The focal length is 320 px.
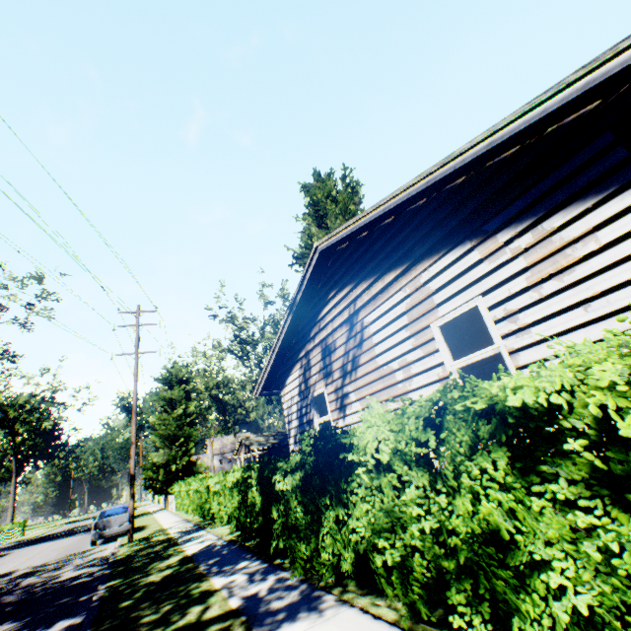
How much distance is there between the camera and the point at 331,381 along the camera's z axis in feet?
27.3

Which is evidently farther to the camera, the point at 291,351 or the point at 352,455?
the point at 291,351

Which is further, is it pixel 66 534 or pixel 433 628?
pixel 66 534

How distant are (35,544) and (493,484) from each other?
3578 centimetres

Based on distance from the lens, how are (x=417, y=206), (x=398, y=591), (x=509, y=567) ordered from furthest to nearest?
(x=417, y=206)
(x=398, y=591)
(x=509, y=567)

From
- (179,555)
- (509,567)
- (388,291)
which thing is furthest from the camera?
(179,555)

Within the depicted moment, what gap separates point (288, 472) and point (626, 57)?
7.07 m

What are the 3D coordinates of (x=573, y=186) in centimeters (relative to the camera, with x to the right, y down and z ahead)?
(305, -152, 373)

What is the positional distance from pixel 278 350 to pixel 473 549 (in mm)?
8123

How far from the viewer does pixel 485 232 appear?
4.68 m

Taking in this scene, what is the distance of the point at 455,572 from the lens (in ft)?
9.98

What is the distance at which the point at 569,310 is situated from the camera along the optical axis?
3.74 m

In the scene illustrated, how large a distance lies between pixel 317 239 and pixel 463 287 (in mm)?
15655

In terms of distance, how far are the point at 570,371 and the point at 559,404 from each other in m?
0.26

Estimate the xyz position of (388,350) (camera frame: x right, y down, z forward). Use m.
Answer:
(1.50, 0.71, 6.44)

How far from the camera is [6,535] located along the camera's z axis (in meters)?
36.4

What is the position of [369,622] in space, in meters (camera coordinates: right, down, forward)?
(0.61, 3.49, 3.59)

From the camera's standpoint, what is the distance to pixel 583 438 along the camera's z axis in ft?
7.21

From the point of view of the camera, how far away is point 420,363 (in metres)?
5.70

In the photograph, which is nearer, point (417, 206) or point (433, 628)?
point (433, 628)

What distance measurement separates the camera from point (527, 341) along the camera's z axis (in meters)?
4.12

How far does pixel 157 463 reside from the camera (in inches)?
1330

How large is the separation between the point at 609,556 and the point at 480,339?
28.7ft
